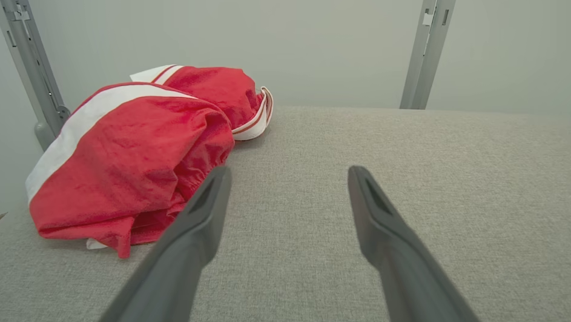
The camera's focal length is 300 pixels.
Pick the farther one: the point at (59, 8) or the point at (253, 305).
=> the point at (59, 8)
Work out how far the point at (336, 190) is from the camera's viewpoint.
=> 305 mm
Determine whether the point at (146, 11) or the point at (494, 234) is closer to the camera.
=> the point at (494, 234)
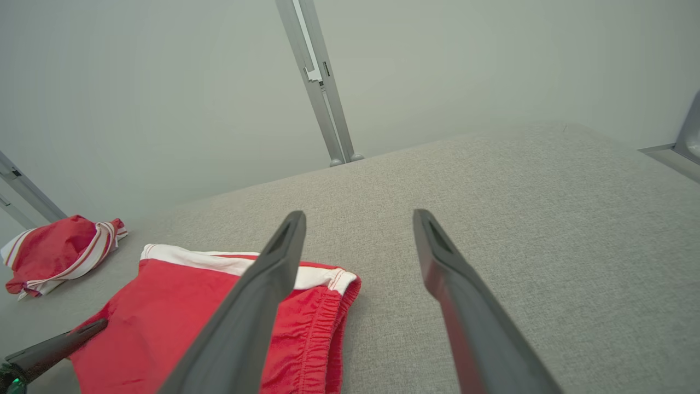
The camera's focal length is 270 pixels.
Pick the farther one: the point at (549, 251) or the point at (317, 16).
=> the point at (317, 16)
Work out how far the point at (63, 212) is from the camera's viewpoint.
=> 892 mm
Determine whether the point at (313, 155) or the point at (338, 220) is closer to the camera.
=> the point at (338, 220)
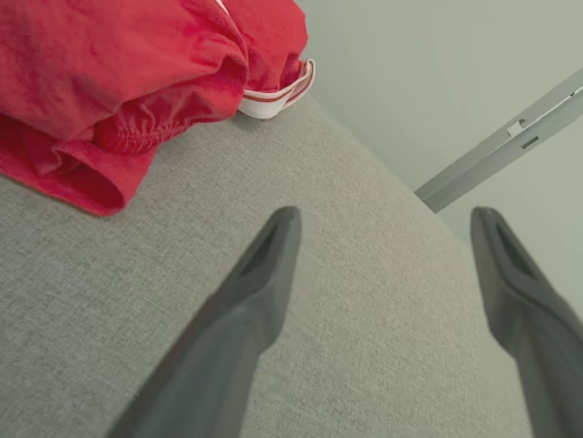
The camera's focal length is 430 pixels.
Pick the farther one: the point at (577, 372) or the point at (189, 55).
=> the point at (189, 55)
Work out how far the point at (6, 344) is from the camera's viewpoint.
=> 184 mm
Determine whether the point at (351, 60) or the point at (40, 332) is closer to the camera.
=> the point at (40, 332)
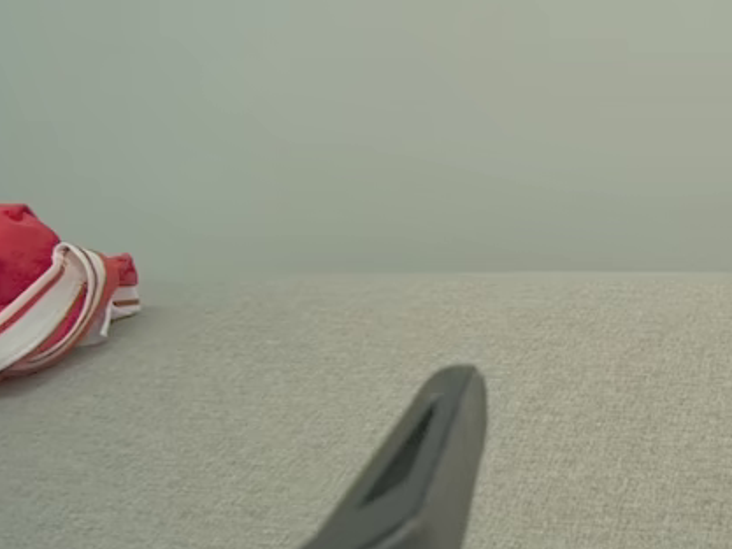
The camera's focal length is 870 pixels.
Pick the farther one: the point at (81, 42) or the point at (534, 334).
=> the point at (81, 42)
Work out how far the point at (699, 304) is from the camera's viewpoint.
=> 436 mm
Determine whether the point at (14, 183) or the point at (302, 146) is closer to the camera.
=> the point at (302, 146)
